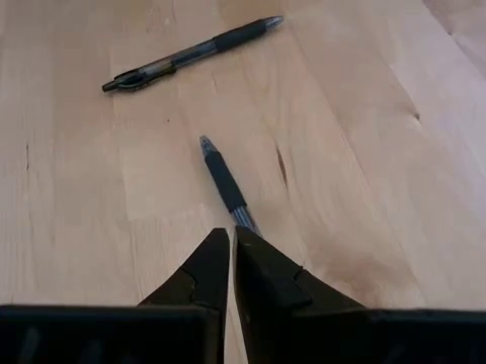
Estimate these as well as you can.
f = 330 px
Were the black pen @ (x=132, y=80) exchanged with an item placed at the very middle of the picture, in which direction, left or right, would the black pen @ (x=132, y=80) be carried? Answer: Right
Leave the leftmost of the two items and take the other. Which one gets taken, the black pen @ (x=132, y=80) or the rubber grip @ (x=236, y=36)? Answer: The rubber grip
